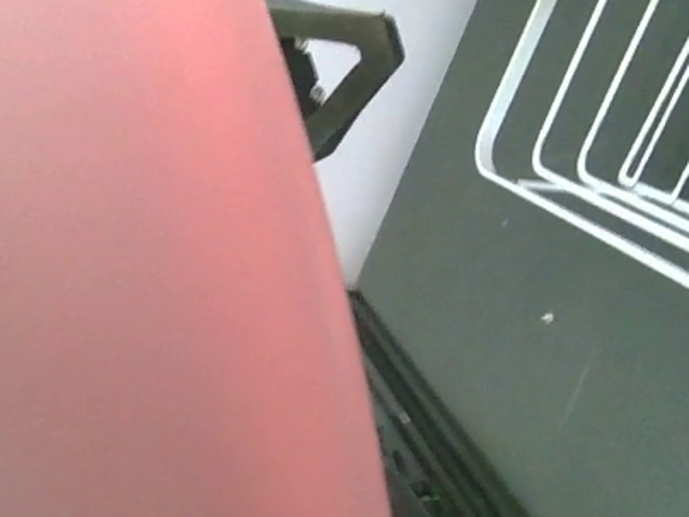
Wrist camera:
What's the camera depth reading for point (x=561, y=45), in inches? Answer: 19.6
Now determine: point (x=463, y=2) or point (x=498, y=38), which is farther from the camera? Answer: point (x=463, y=2)
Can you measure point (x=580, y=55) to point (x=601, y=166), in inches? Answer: 3.4
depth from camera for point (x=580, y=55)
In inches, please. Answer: 18.7
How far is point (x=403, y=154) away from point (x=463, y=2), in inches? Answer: 6.2
